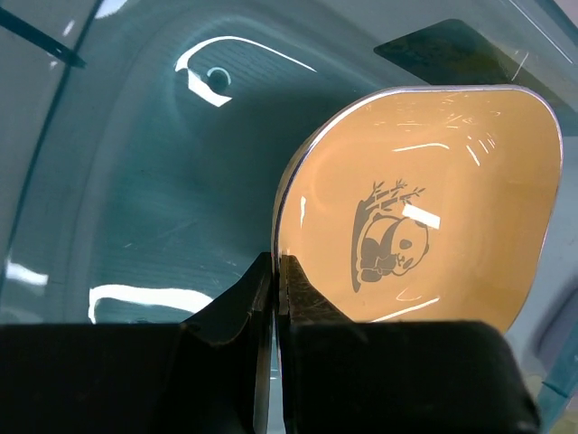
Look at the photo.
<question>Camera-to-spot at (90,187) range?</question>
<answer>149 millimeters.</answer>
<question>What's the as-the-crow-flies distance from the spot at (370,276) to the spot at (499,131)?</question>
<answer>88 millimeters.</answer>
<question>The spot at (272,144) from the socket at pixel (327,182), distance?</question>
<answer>No socket in view, so I can't say.</answer>
